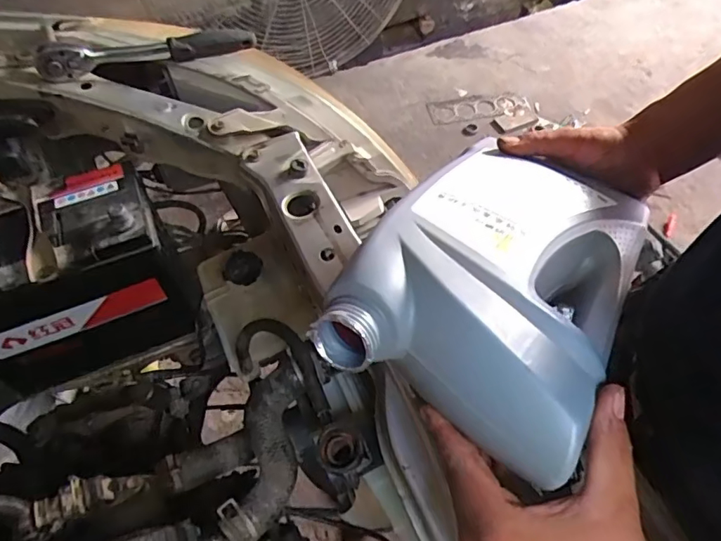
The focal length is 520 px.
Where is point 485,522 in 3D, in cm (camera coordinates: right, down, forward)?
(6.8, 13.8, 28.5)

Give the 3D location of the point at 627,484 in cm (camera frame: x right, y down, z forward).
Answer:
(14.4, 11.5, 28.2)

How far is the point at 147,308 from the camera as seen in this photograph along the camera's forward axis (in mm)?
616

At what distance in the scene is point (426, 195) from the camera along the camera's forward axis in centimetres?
39.6

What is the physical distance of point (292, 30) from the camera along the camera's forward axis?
144.3cm

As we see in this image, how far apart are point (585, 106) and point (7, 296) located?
87.00 inches

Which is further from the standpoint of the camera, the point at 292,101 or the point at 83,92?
the point at 292,101

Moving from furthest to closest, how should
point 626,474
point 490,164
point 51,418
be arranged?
point 51,418 → point 490,164 → point 626,474

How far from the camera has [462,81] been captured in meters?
2.295

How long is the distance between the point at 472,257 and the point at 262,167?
0.306 m

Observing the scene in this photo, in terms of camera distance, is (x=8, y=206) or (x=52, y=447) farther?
(x=52, y=447)

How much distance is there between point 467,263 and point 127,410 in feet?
1.551

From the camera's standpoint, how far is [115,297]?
581mm

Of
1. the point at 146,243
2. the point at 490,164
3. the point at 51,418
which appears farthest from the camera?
the point at 51,418

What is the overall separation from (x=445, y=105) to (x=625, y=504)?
210.2 centimetres

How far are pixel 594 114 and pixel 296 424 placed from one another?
196.7cm

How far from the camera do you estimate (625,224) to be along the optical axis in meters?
0.456

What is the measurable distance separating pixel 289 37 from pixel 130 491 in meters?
1.307

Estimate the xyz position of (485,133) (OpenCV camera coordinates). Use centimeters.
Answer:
(48.8, -53.2, 203.4)

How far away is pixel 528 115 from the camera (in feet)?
6.968

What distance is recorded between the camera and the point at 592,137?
1.590 ft

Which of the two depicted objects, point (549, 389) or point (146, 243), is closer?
point (549, 389)

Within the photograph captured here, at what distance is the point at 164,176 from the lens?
2.460 feet
